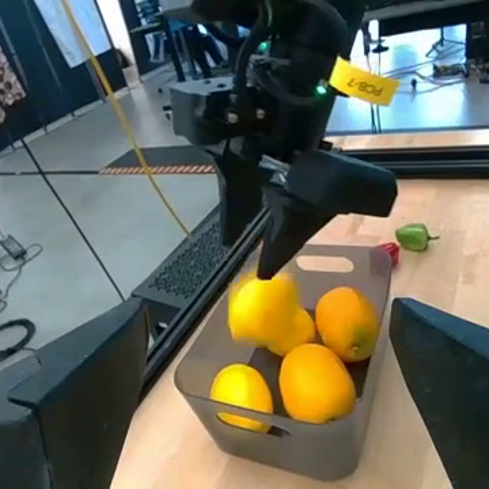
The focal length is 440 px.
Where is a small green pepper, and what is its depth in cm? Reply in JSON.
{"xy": [413, 237], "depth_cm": 50.7}
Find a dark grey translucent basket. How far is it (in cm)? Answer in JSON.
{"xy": [314, 450], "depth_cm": 29.6}
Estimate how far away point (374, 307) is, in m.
0.386
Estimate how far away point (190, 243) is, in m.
1.206
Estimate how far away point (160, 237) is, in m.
2.541
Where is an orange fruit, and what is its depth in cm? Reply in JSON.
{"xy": [347, 318], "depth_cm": 37.4}
